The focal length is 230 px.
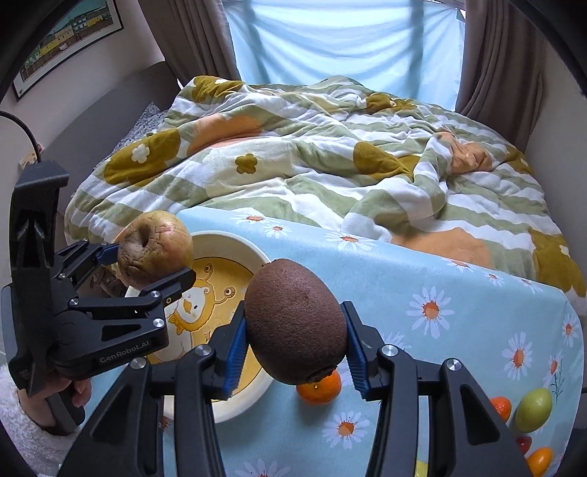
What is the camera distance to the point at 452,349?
16.8 cm

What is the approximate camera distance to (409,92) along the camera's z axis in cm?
92.2

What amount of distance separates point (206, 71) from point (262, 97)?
0.749 metres

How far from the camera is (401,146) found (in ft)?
1.956

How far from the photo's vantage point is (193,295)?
0.233 m

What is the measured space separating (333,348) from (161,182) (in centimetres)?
72.8

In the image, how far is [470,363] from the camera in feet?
0.507

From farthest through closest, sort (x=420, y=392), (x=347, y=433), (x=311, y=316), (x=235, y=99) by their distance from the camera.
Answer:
(x=235, y=99), (x=347, y=433), (x=311, y=316), (x=420, y=392)

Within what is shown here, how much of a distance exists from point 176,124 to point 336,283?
3.024ft

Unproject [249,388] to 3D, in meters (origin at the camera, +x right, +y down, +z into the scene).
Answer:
(-0.038, 0.116, 0.164)

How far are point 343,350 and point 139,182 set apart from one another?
2.780ft

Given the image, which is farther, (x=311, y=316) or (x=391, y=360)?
(x=311, y=316)

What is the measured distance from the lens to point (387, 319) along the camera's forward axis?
0.198m

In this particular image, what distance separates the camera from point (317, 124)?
0.658 metres

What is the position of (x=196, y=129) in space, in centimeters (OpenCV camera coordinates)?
(-33.1, -41.3, 63.2)

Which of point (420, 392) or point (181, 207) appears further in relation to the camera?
point (181, 207)

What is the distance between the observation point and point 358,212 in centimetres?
40.2

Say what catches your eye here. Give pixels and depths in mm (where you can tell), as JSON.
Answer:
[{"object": "striped flower quilt", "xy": [312, 165], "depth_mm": 584}, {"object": "green fruit", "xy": [534, 406]}, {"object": "small tangerine", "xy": [319, 391], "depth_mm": 149}, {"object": "brown kiwi", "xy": [295, 323], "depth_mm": 91}, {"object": "daisy tablecloth", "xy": [440, 279], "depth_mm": 208}]
